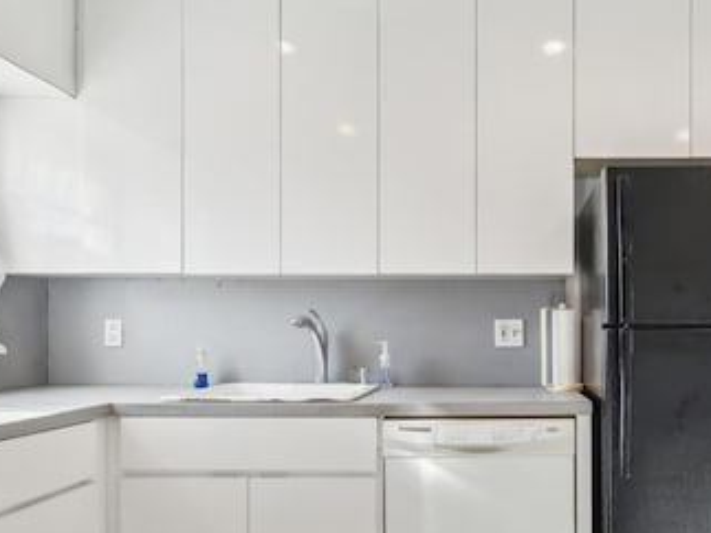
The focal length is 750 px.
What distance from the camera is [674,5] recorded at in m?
2.51

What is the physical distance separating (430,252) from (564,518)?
3.29ft

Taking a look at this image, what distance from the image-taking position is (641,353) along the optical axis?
2.05m

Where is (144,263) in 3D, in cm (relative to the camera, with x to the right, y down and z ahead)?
(-71, 0, 280)

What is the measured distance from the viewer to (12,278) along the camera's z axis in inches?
119

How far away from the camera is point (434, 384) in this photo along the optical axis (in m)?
2.89

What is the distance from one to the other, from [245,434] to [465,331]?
38.2 inches

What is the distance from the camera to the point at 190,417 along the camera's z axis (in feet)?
7.88

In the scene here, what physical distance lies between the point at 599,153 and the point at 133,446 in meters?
1.79

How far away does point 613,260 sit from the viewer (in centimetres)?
209

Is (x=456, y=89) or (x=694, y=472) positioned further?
(x=456, y=89)

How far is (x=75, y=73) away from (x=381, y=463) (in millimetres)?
1726

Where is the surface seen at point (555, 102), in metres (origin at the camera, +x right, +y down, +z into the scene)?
(0.70, -0.57, 2.56)

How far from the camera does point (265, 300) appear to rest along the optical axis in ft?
10.0

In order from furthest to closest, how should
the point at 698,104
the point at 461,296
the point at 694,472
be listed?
the point at 461,296, the point at 698,104, the point at 694,472

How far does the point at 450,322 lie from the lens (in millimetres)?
2916

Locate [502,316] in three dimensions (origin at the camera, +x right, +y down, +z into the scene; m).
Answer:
(0.58, 0.19, 2.88)

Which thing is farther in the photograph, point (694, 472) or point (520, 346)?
point (520, 346)

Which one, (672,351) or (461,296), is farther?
(461,296)

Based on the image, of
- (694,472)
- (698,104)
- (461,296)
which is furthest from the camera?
(461,296)

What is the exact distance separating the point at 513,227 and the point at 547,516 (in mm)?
978

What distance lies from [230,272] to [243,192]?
279 millimetres

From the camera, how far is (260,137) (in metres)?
2.74
